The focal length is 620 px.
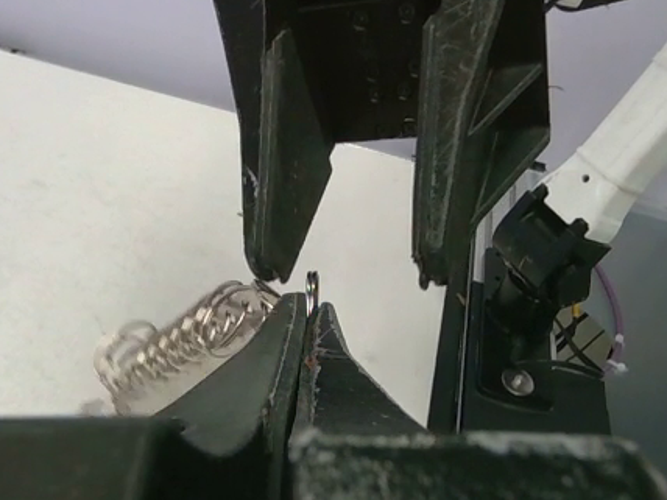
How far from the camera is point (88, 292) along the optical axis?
1.839ft

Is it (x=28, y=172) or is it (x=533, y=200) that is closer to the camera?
(x=533, y=200)

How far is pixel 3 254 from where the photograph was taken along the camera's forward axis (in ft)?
1.887

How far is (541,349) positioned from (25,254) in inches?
19.80

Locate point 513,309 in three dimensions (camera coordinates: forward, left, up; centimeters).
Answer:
(58.8, -17.2, -5.6)

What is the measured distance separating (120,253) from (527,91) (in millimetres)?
501

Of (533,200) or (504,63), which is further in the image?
(533,200)

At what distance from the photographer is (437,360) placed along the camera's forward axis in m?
0.575

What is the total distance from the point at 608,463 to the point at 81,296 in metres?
0.577

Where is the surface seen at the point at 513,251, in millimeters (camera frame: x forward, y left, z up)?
(541, -158, -1)

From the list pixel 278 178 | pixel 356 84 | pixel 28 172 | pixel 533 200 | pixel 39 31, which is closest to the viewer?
pixel 278 178

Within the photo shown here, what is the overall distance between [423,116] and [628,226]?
28.44 inches

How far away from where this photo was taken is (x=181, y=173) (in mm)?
706

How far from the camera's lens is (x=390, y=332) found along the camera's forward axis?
590 millimetres

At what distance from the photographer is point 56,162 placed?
68.4cm

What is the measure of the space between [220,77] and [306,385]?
2.673ft

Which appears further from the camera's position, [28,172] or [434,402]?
[28,172]

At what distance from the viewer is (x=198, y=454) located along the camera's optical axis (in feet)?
0.134

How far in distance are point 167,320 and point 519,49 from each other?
448 millimetres

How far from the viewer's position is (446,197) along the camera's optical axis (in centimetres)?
14.9

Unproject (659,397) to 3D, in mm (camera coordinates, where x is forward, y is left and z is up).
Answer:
(588, -313, -142)

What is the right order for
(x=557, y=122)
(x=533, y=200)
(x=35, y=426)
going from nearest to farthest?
(x=35, y=426) → (x=533, y=200) → (x=557, y=122)

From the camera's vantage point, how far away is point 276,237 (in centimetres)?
17.1
